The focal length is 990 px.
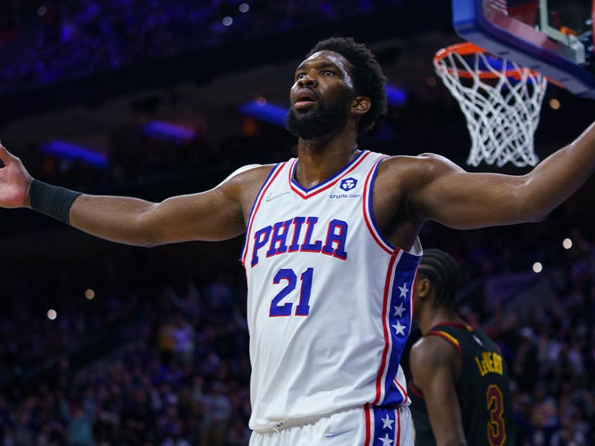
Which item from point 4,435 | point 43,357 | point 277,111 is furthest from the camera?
point 277,111

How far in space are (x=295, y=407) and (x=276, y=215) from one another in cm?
62

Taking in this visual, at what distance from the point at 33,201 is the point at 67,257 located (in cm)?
2177

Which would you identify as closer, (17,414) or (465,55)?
(465,55)

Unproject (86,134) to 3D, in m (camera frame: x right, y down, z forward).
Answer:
(-5.31, -2.23, 24.84)

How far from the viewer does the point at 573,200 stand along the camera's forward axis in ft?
63.8

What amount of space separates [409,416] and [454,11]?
7.72 feet

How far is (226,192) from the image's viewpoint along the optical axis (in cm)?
346

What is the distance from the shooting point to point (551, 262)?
15.6 metres

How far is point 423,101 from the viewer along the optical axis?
62.1ft

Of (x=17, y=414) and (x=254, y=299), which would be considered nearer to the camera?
(x=254, y=299)

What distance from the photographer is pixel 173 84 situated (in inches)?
761

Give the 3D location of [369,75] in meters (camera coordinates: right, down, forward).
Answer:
(0.25, -0.51, 3.38)

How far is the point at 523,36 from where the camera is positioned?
508cm

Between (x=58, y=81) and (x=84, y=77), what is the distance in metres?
0.65

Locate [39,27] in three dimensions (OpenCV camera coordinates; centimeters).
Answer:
(-559, -424, 2142)

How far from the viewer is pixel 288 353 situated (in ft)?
9.68

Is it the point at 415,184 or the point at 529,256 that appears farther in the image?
the point at 529,256

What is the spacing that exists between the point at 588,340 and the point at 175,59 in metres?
10.4

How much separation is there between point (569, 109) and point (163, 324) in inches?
306

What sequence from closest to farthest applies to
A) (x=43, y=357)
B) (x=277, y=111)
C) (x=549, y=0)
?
(x=549, y=0), (x=43, y=357), (x=277, y=111)

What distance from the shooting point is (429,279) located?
4510 millimetres

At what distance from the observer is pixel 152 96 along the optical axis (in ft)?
70.8
